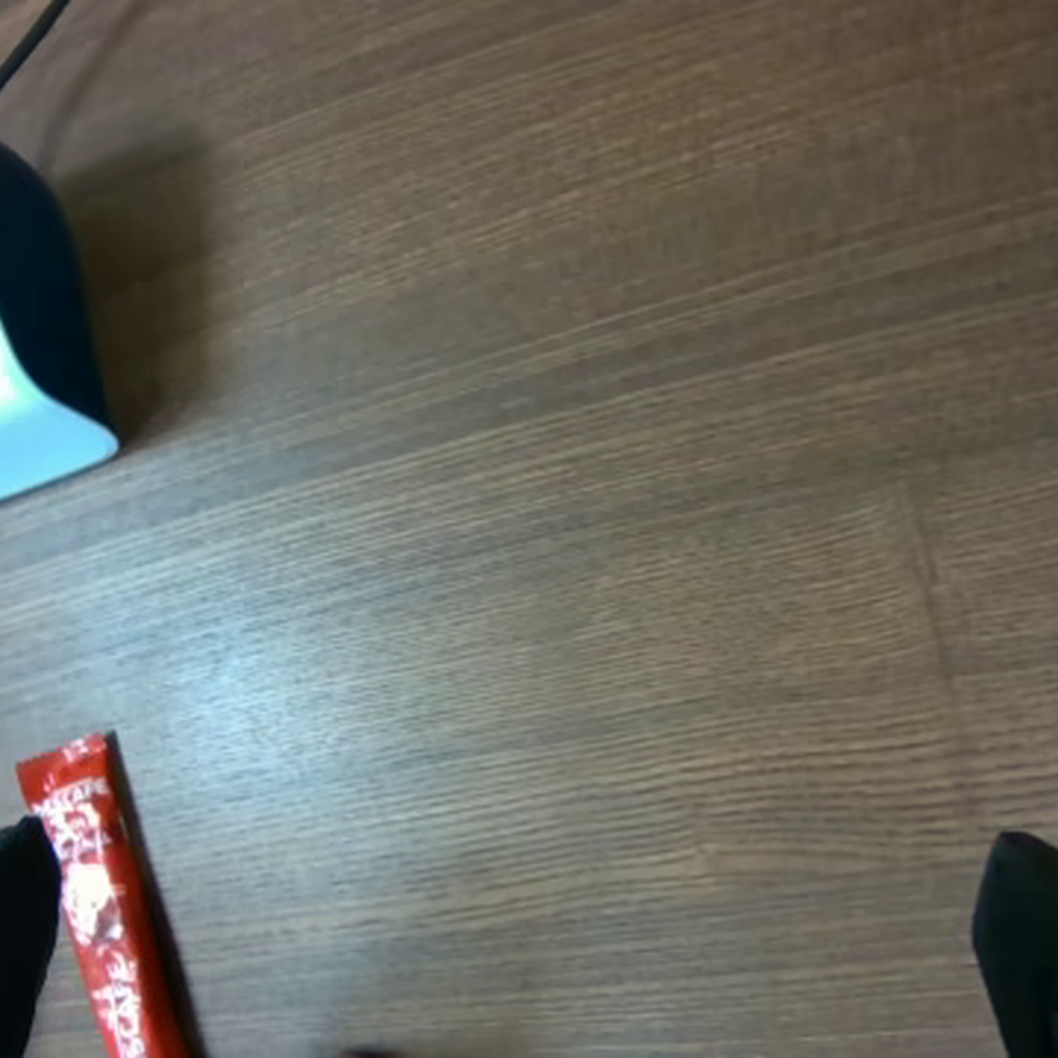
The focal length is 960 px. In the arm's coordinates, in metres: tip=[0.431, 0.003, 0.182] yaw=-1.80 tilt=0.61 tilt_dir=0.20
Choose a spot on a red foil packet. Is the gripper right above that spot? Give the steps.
Red foil packet: at (66, 780)
Going straight down, the gripper lands at: (701, 721)
Offset right in the picture: about -0.222 m
Offset up in the picture: about -0.028 m
Picture right, in the arm's axes = (cos(yaw), sin(yaw)) = (cos(-1.80), sin(-1.80)) = (-0.227, -0.974)
Picture up, in the arm's axes = (-sin(yaw), cos(yaw)) = (0.974, -0.227)
Move = offset right * picture right + offset up * picture up = -0.222 * (-0.227, -0.974) + (-0.028) * (0.974, -0.227) = (0.023, 0.223) m
Target = tip + move = (0.431, 0.003) + (0.023, 0.223) = (0.454, 0.226) m
Distance to move = sqrt(0.023^2 + 0.223^2) = 0.224 m
Lined up (within 0.02 m)? 0.224 >= 0.02, so no
